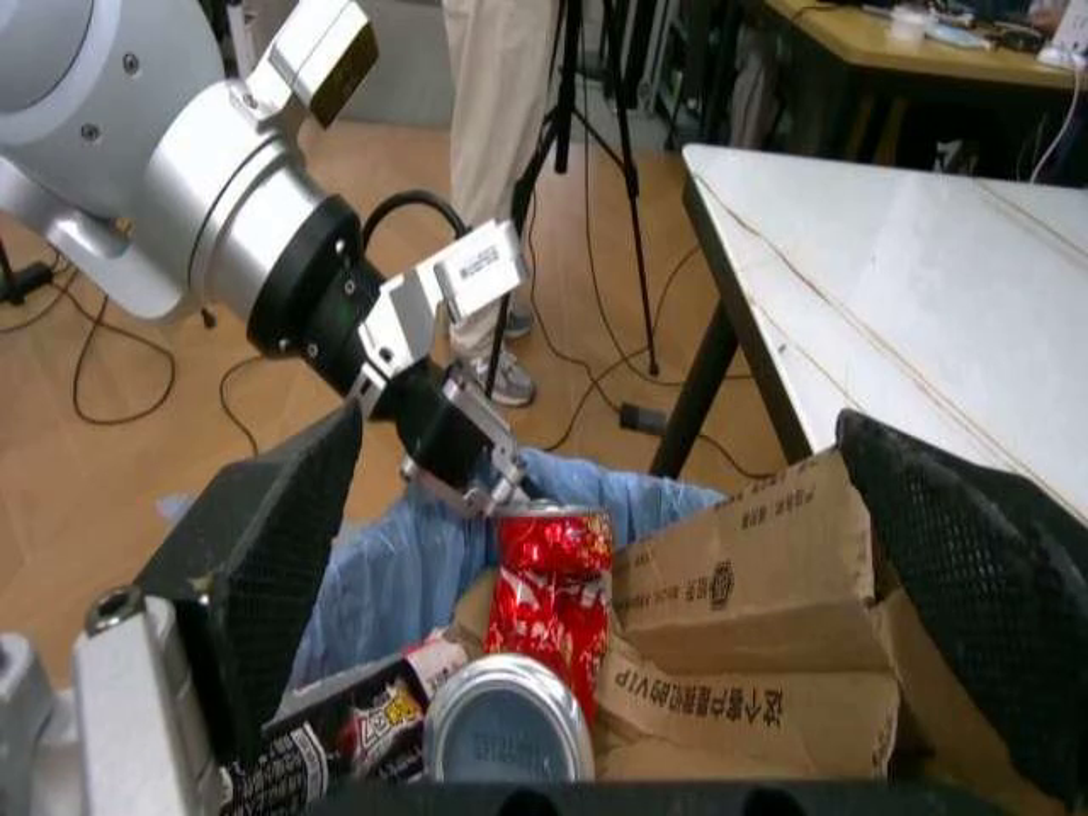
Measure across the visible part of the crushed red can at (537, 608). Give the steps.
Actual size ≈ 4.7 cm
Edges: (494, 603), (605, 616)
Apparent size = √((605 − 494)² + (616 − 603)²) = 112 px
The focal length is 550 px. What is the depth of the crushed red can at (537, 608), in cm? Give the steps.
Distance from the camera = focal length × actual size / apparent size = 550 × 4.7 / 112 = 23.1 cm
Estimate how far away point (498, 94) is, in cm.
110.0
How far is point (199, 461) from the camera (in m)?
1.22
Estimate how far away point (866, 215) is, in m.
0.62
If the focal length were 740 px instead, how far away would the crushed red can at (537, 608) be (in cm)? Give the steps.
Distance from the camera = focal length × actual size / apparent size = 740 × 4.7 / 112 = 31.1 cm
